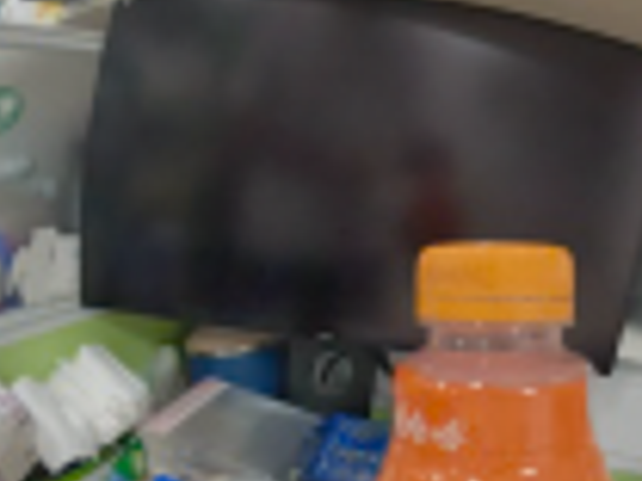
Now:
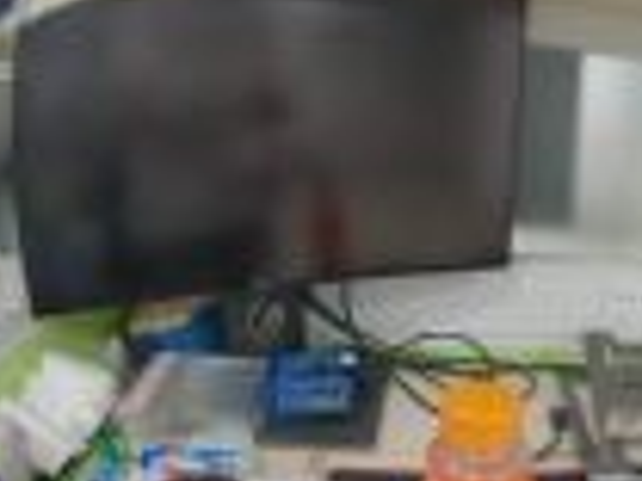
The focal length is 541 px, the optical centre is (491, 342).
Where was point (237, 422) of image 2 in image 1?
[265, 477]
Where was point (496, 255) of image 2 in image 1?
[603, 358]
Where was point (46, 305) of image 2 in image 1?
[94, 296]
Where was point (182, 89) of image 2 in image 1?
[277, 100]
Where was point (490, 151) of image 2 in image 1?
[614, 238]
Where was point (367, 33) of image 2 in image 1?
[493, 77]
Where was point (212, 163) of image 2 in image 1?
[298, 189]
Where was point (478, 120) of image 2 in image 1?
[605, 199]
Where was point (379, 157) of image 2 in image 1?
[486, 221]
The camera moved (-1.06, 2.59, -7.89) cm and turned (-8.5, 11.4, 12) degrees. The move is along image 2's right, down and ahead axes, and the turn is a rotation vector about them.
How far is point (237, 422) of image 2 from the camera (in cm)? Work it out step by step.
Same point in image 1: (265, 477)
Lens distortion: too large to triangulate
Estimated depth ≈ 47.3 cm
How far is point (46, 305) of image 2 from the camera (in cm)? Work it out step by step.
Same point in image 1: (94, 296)
Lens distortion: too large to triangulate
Estimated depth ≈ 42.4 cm
